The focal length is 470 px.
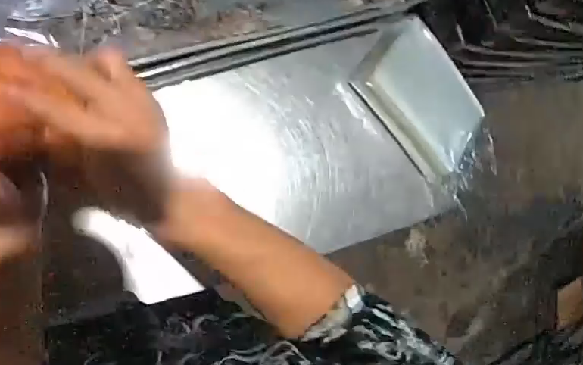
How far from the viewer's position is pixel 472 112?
2.261 ft

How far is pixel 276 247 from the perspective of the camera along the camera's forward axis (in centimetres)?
34.4

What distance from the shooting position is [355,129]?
2.144 feet

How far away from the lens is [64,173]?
0.274 metres

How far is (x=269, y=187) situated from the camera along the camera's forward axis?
61.3cm

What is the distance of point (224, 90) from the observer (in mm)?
594

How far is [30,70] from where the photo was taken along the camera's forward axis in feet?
0.822
